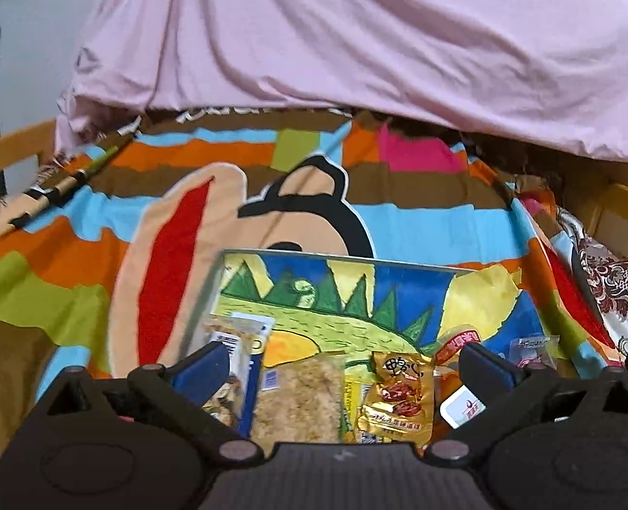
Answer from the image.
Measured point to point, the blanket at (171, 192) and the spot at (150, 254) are 3.8 in apart.
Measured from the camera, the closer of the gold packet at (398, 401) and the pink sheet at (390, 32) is the gold packet.
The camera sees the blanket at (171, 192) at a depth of 17.6 in.
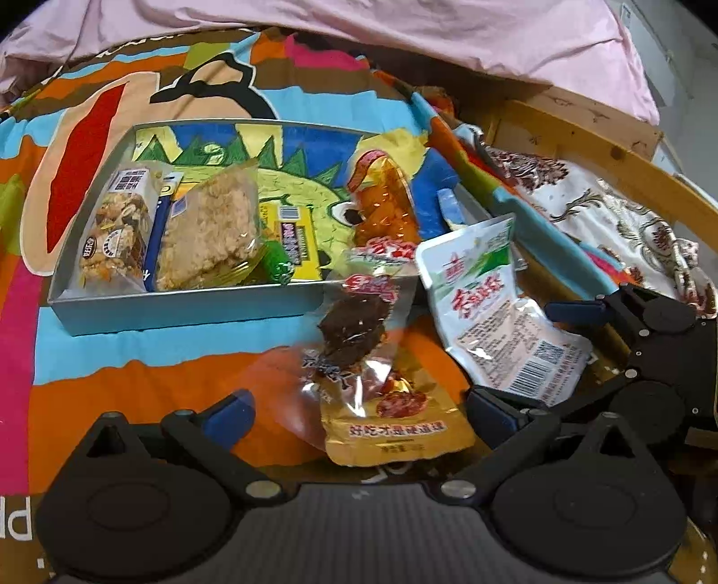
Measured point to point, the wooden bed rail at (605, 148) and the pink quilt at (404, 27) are 16.2 in apart.
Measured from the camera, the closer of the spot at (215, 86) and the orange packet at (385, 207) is the orange packet at (385, 207).
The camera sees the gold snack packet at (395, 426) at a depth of 5.2 in.
